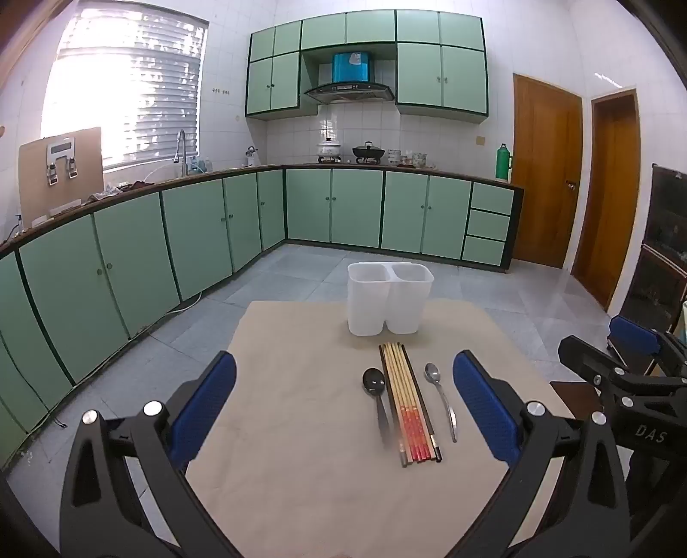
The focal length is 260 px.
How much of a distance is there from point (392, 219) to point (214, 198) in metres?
1.435

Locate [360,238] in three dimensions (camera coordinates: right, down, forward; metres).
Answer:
(0.135, -0.390, 2.369)

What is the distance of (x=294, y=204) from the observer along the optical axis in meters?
2.412

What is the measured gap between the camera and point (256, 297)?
162.0 cm

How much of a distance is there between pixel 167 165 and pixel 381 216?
1.829m

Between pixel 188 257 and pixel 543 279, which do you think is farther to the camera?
pixel 543 279

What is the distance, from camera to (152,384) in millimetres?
875

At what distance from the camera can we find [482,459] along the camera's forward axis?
0.818 feet

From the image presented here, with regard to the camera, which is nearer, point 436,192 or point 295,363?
point 295,363

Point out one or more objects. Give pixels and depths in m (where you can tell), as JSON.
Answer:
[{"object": "white two-compartment holder", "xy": [388, 298], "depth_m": 0.461}, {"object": "dark cabinet", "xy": [661, 260]}, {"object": "black spoon", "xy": [377, 394], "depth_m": 0.366}, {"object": "metal spoon", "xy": [431, 372], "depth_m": 0.402}, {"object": "beige table", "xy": [300, 429], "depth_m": 0.308}]

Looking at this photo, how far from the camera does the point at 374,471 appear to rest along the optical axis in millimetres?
253

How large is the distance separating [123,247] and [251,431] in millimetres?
1212

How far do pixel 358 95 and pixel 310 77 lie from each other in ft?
1.916

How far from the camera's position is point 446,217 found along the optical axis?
80.57 inches

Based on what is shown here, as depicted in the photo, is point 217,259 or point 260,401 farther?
point 217,259

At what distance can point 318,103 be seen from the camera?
2359 millimetres

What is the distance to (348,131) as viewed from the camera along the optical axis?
8.072 feet

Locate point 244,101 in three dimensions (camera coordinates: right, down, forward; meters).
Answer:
(-1.057, -1.872, 2.136)
